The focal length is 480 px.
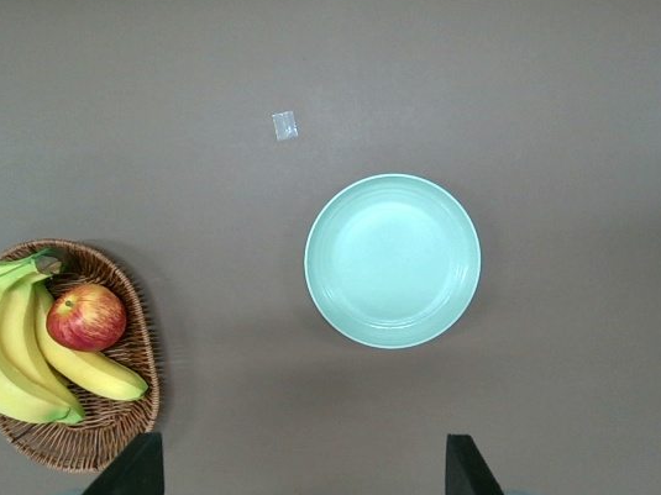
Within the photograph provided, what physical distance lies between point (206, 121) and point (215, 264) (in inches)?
6.51

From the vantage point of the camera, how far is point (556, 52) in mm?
535

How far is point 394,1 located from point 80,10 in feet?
1.157

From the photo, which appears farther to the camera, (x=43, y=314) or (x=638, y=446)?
(x=638, y=446)

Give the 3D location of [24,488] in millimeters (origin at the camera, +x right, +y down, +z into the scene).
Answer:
(-390, 306, 599)

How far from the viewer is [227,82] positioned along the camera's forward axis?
54.9 cm

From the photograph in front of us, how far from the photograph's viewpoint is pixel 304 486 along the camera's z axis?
23.11 inches

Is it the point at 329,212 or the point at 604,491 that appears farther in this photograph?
the point at 604,491

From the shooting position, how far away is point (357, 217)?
55.2 centimetres

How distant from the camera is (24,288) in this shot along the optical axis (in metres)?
0.508

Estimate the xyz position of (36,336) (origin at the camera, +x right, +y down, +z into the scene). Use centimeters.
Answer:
(-32.6, 9.9, 52.8)

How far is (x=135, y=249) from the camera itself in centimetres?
56.9

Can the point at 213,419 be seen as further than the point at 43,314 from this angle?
Yes

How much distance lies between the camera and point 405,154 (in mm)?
551

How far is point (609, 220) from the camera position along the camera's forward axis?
0.548 m

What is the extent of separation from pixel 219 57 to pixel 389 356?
0.398 m

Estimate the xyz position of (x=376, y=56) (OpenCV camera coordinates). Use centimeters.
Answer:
(5.1, -21.5, 54.2)

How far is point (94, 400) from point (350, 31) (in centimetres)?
52.9

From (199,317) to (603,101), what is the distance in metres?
0.529

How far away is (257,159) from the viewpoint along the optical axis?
55.6 centimetres

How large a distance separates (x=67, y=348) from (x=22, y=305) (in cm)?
6.4
